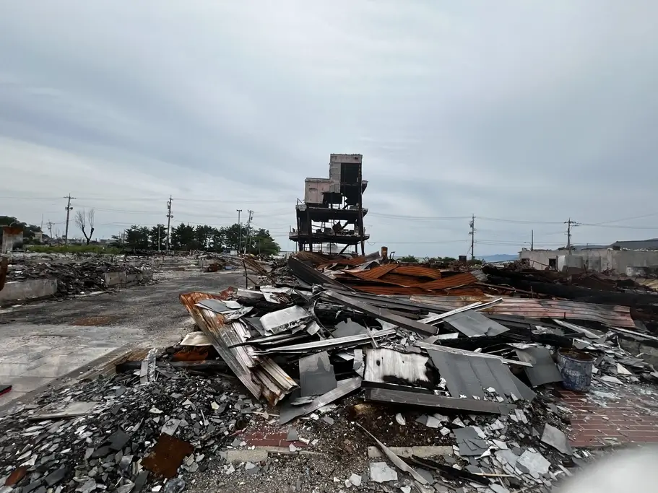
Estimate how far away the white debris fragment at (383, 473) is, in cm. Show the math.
Opposite edges: (369, 472), (397, 472)
Physical span ≈ 22.8 cm
Span in the image = 397 − 369 = 28 px
Focal length ≈ 280 px
Distance = focal length × physical span / span in the image = 280 × 22.8 / 28 = 228.0 cm
